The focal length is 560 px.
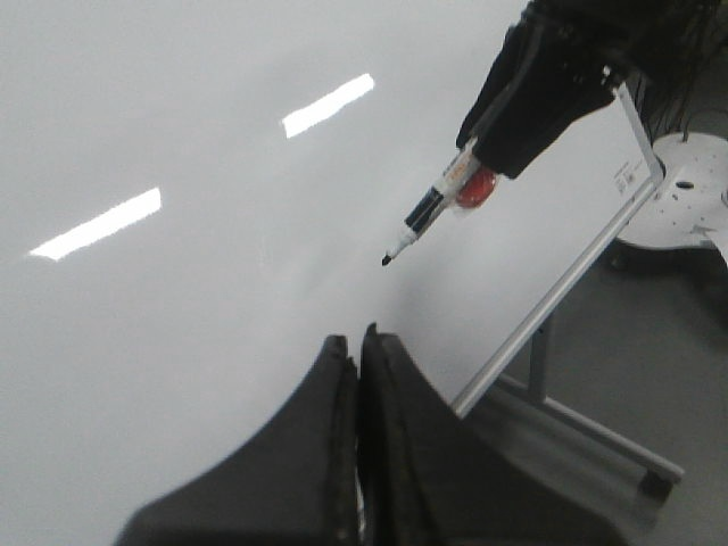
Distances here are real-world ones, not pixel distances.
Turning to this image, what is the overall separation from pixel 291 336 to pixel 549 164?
35.1 cm

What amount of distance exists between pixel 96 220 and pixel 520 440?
4.044 ft

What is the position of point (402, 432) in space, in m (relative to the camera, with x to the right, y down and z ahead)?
(0.005, 0.027, 0.082)

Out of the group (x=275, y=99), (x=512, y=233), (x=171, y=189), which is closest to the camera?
(x=171, y=189)

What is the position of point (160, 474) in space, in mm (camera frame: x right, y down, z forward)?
(-129, 144, 356)

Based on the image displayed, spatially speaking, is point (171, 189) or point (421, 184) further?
point (421, 184)

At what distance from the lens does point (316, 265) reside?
429 millimetres

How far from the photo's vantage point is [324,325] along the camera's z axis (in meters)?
0.429

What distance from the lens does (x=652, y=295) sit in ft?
5.624

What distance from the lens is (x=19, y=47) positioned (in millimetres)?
325

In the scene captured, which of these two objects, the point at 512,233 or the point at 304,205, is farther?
the point at 512,233

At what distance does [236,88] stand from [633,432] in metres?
1.305

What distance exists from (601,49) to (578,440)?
1.251m

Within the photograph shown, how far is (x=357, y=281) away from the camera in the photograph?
1.469ft

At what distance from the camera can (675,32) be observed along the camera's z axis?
24.1 centimetres

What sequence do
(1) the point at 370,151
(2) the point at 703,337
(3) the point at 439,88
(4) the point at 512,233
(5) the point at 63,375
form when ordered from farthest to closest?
(2) the point at 703,337
(4) the point at 512,233
(3) the point at 439,88
(1) the point at 370,151
(5) the point at 63,375

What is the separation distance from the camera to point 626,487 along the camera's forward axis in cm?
122.2

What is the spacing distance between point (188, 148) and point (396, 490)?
351 millimetres

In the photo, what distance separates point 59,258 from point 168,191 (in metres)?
0.078

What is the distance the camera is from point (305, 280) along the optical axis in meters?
0.423

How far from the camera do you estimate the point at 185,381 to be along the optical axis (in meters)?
0.369

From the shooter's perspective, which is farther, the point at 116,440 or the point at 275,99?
the point at 275,99

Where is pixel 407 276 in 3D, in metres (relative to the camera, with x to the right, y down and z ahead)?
(0.037, 0.025, 0.477)
